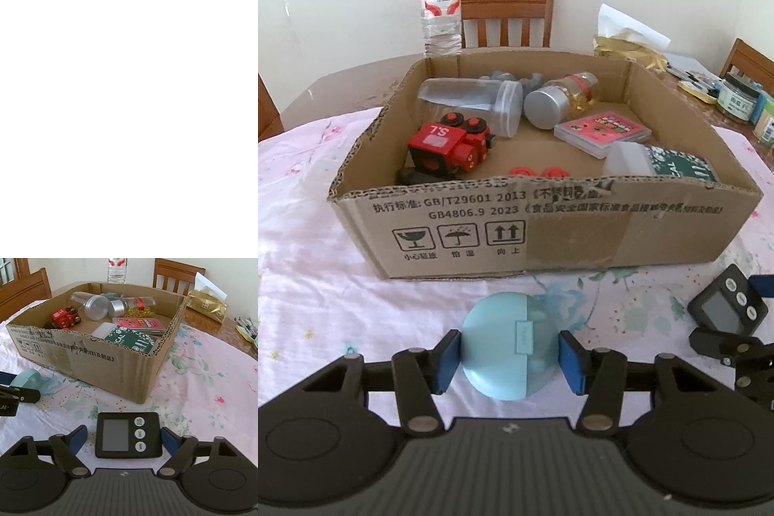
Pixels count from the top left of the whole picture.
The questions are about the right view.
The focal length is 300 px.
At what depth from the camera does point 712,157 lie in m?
0.181

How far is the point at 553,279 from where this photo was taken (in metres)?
0.186

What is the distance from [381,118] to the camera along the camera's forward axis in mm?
176

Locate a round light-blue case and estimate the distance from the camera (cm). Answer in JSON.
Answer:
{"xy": [507, 345], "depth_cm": 13.6}

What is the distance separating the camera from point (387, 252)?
154 mm

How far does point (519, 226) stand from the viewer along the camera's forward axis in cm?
14.6

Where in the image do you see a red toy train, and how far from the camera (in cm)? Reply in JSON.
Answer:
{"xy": [450, 144], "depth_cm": 19.5}

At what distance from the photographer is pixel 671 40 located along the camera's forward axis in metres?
0.928

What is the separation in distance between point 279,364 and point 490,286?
0.156 metres

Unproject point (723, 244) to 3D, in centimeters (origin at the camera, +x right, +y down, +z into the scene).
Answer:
(14.7, -1.1, 17.2)

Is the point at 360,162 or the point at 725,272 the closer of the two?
the point at 360,162

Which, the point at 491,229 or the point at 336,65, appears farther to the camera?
the point at 336,65

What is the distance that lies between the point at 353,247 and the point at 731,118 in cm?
58.8

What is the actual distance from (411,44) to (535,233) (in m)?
1.248

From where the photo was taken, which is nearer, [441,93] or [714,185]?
[714,185]

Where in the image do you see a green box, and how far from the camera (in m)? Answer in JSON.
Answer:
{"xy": [678, 167], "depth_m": 0.171}

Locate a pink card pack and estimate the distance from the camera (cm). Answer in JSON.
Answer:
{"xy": [600, 131], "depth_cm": 23.9}

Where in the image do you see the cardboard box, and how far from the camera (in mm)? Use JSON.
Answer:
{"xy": [553, 234], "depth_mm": 154}

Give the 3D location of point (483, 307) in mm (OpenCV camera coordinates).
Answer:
(-17, 26, 150)

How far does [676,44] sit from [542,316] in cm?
148.2

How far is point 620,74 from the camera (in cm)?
29.1

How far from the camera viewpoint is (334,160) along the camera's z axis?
0.257 meters
